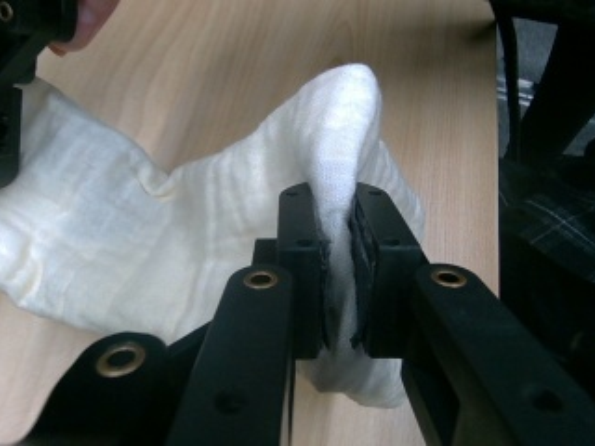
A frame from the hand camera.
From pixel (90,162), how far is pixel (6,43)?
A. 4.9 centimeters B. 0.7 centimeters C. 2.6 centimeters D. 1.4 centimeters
A. 4.9 centimeters
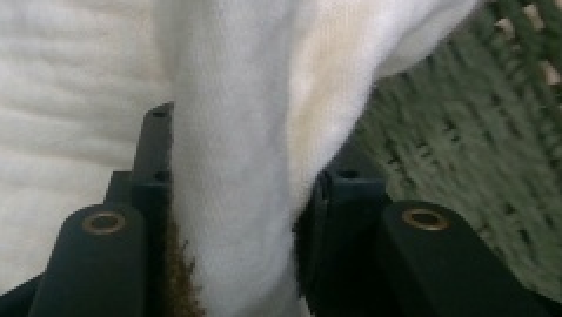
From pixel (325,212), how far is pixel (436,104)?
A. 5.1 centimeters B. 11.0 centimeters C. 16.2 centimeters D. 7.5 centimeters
D. 7.5 centimeters
